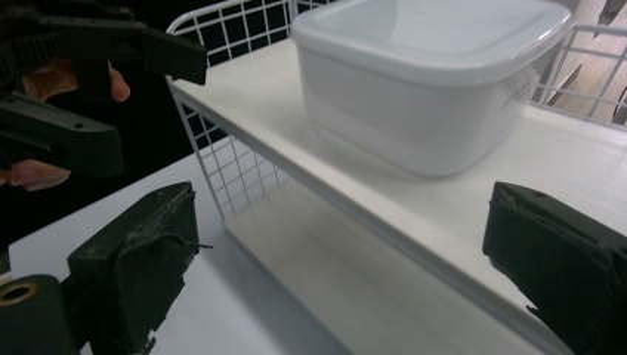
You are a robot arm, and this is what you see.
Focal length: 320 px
Pixel (509, 61) is how far from the camera, in cm? Number only.
12.7
Find the depth of the white lidded plastic container at (422, 82). Use cm. Number only.
13.0
Checking: how far is pixel (197, 173) from the white lidded plastic container at (422, 82), in cm? Number only.
44.9
Range to pixel (40, 272), in cm? Number only.
39.6
What depth does the camera see pixel (22, 49) at, in cm? Number only.
15.9
Between pixel (451, 70) and pixel (197, 173), what's closest to the camera?
pixel (451, 70)
i need the depth for pixel (272, 340)
Use cm. Number only.
30.9
how far away is pixel (40, 175) from the camera in this shot
Use cm. Number only.
16.7
